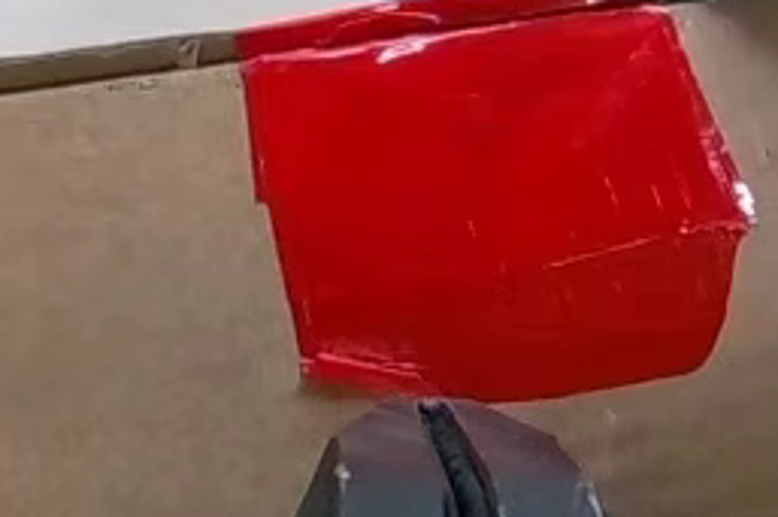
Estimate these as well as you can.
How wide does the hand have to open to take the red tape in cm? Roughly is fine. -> approximately 5 cm
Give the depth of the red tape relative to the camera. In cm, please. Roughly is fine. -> approximately 12 cm
